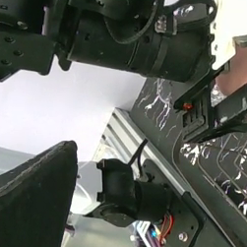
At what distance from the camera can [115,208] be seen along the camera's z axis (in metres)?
0.571

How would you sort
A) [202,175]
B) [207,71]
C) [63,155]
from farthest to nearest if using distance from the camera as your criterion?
[202,175]
[207,71]
[63,155]

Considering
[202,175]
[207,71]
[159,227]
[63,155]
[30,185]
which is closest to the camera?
[30,185]

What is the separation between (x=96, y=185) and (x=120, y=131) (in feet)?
1.019

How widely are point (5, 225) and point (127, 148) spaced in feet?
2.360

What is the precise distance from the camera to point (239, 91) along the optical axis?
300mm

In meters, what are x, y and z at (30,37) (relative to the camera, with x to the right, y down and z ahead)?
(-0.063, -0.059, 0.274)

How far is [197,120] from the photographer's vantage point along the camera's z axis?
0.349 meters

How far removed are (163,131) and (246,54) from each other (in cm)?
38.3

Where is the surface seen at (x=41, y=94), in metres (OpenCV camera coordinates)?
(-0.167, -0.061, 0.838)

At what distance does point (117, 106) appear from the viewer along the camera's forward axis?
91.3 centimetres

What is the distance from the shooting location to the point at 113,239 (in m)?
0.778

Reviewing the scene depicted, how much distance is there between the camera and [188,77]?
329 millimetres

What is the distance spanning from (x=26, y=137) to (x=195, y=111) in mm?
583

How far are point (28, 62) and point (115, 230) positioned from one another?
0.554m

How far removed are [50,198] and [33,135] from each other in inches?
30.02

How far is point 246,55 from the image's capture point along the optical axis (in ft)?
1.150

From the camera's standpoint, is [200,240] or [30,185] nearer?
[30,185]

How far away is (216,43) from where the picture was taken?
0.969 ft

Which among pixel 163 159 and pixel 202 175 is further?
pixel 163 159

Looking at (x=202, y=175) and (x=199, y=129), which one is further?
(x=202, y=175)

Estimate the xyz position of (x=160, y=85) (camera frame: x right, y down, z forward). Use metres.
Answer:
(0.075, -0.077, 0.766)

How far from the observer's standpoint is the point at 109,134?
0.904 m
